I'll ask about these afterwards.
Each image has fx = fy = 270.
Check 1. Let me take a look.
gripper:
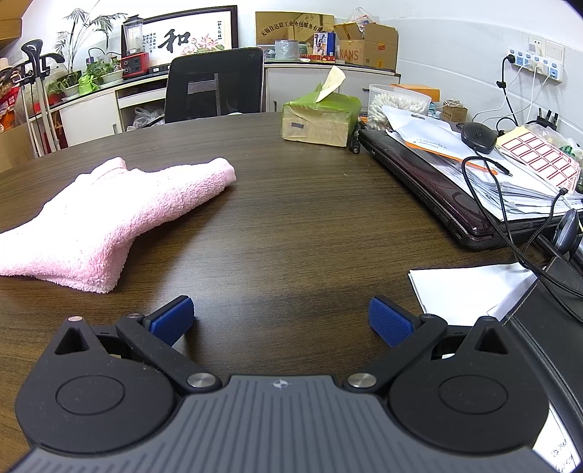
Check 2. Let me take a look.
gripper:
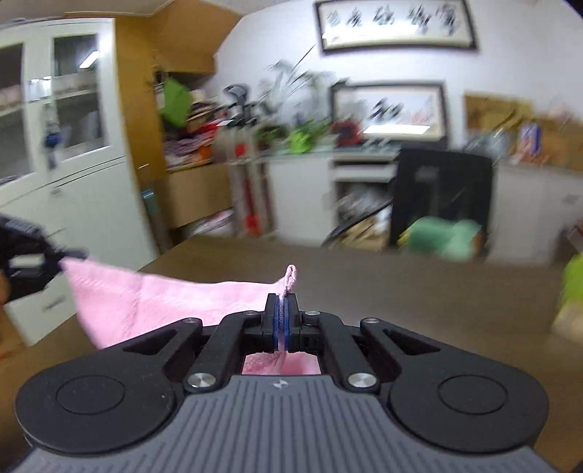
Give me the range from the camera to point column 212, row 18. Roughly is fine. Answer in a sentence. That's 1.54 m.
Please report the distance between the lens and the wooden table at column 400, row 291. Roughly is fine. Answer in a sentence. It's about 0.38 m away.
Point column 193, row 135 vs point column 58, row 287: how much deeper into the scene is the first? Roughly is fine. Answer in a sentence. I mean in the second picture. Point column 193, row 135 is farther by 1.17 m.
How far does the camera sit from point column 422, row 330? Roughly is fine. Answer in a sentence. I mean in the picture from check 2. It's roughly 0.30 m from the lens.
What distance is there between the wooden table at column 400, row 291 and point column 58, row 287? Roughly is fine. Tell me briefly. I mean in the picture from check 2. 1.23 m
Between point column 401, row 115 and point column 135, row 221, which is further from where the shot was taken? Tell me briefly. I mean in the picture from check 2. Farther: point column 401, row 115
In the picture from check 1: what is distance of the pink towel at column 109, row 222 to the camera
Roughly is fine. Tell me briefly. Roughly 0.17 m from the viewpoint.
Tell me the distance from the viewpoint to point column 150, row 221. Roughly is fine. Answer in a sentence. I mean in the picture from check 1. That's 0.18 m.
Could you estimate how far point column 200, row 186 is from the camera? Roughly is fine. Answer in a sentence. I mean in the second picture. It's 1.60 m away.
